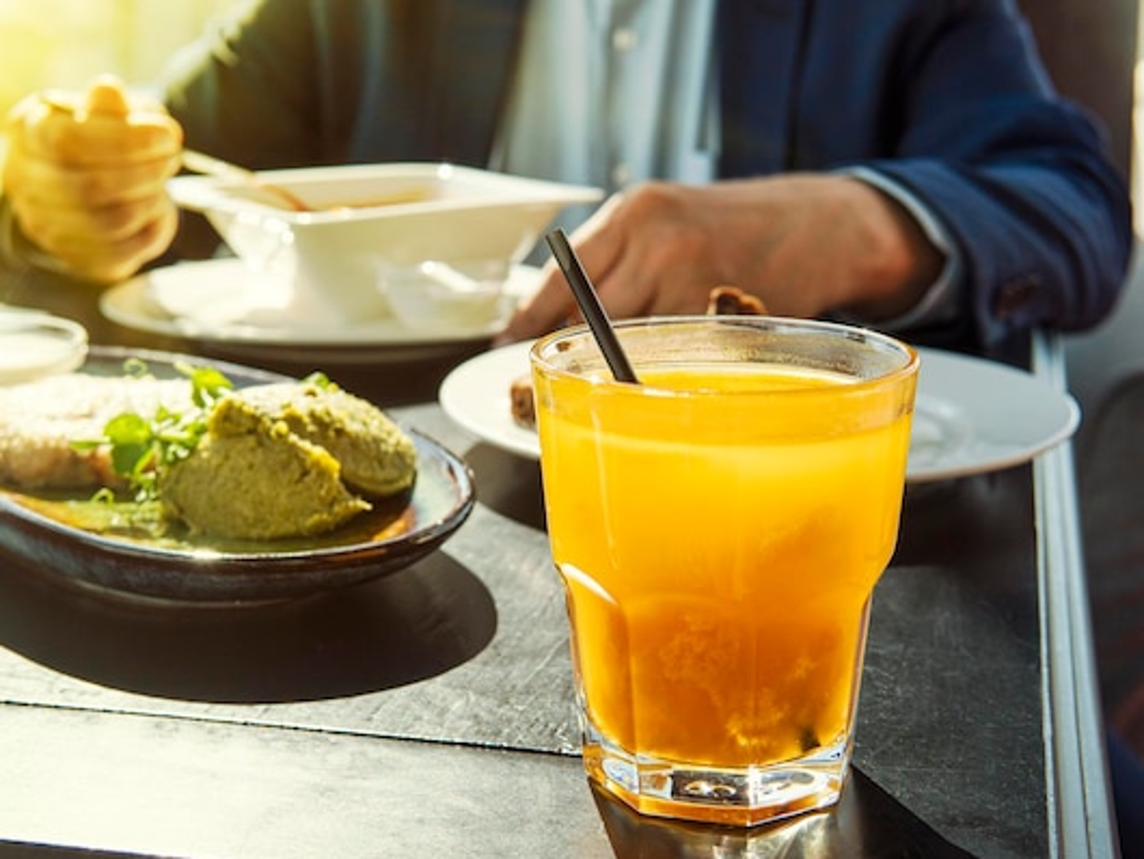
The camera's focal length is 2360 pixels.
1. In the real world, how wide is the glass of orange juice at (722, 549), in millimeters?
81 millimeters
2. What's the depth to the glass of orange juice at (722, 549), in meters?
0.560 meters
